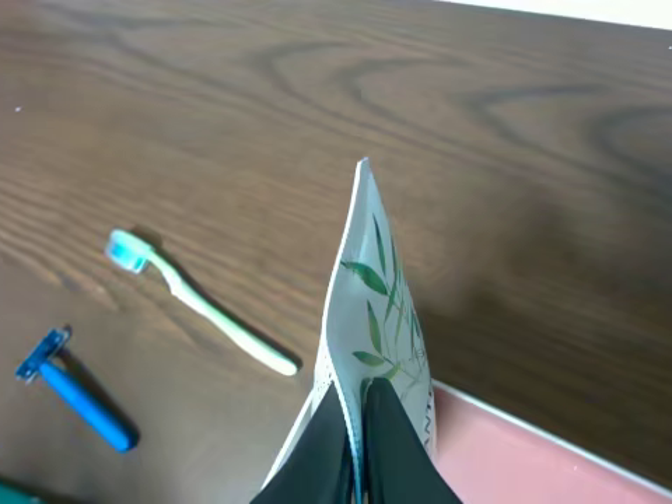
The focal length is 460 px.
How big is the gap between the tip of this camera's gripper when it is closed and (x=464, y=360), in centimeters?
20.6

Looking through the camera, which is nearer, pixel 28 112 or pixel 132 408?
pixel 132 408

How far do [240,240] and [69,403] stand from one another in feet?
0.533

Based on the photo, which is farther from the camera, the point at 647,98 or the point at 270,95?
the point at 270,95

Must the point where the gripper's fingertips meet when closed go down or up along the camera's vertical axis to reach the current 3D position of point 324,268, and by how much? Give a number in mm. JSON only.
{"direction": "up", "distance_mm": 23}

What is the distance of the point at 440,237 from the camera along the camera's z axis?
0.315 meters

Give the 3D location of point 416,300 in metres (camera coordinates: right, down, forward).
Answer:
(0.055, 0.032, 0.304)

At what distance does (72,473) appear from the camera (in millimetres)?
315

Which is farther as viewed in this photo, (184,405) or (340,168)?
(340,168)

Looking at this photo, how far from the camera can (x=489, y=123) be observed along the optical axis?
1.109 ft

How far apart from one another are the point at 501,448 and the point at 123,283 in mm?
295

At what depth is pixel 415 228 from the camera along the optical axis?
1.056 feet

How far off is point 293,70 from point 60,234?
0.796 ft

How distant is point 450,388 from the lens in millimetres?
277

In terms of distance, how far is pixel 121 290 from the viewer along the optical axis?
359mm

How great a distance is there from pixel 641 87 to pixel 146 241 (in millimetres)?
396

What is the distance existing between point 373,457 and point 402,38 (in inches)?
15.33

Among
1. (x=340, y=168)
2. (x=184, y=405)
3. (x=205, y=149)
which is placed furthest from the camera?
(x=205, y=149)

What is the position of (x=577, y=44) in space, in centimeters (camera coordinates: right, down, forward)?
(19.0, -16.4, 34.5)

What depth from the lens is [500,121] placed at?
337 millimetres

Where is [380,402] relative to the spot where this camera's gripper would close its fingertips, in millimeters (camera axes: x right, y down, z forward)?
(3, -8, -16)

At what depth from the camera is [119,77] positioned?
446mm

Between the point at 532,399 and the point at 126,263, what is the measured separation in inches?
11.92

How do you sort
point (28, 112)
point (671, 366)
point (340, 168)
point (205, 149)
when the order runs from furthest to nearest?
1. point (28, 112)
2. point (205, 149)
3. point (340, 168)
4. point (671, 366)

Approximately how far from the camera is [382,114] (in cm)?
36.3

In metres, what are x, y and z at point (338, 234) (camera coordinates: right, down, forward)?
(0.002, -0.013, 0.334)

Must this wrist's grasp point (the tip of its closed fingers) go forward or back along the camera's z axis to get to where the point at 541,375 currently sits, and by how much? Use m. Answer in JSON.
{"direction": "forward", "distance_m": 0.175}
